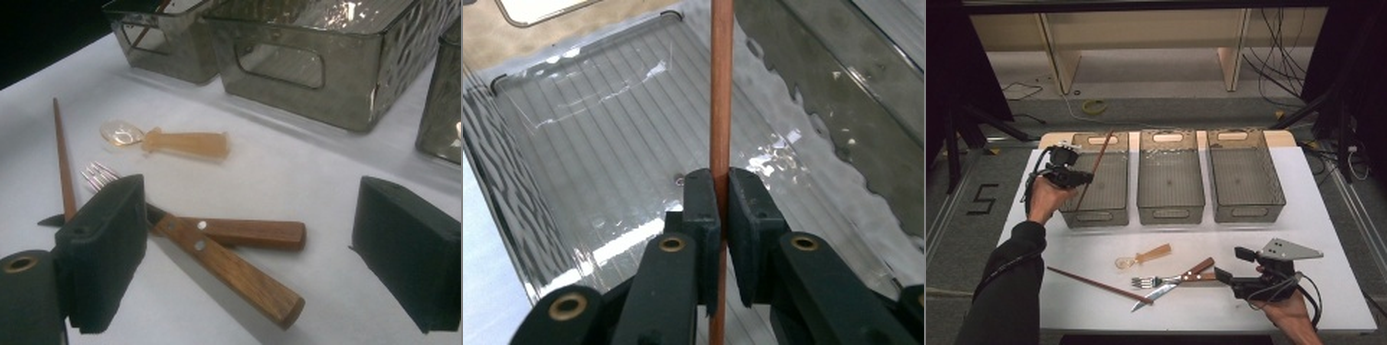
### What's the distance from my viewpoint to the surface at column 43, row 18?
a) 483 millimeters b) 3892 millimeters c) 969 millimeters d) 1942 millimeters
c

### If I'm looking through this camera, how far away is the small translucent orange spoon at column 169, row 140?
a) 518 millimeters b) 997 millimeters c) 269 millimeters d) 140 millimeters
c

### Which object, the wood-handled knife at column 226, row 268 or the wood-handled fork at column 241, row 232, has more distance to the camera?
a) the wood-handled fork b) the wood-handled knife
a

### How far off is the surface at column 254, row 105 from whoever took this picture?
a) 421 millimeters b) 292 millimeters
b

